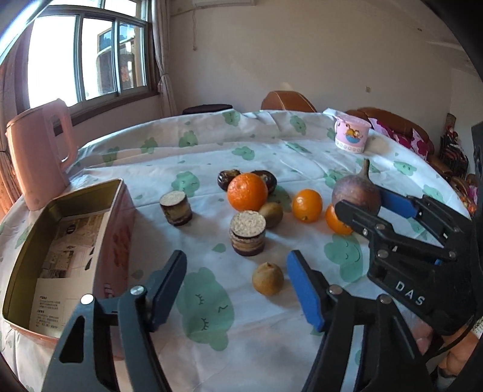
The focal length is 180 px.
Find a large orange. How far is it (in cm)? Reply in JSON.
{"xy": [247, 192], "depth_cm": 19.6}
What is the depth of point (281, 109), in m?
1.253
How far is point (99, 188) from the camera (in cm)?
19.6
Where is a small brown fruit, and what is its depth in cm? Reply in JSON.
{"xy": [267, 278], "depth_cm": 12.8}
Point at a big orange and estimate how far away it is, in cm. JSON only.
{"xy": [339, 228], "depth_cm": 17.6}
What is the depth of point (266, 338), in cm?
10.6
